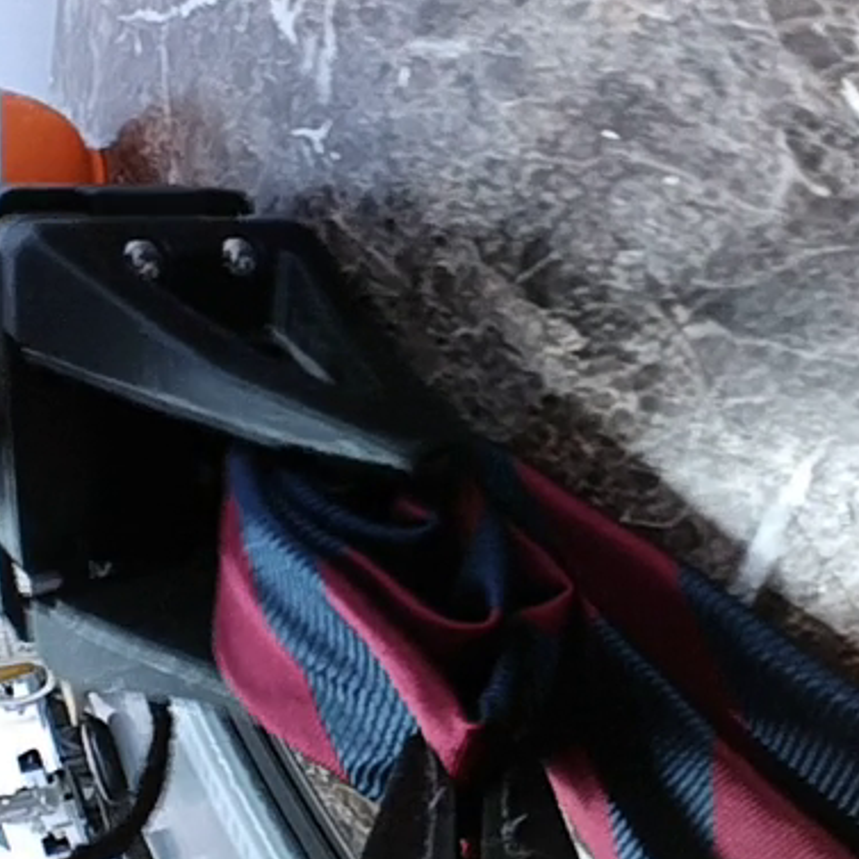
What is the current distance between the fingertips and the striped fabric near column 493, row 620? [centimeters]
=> 2.4 centimeters
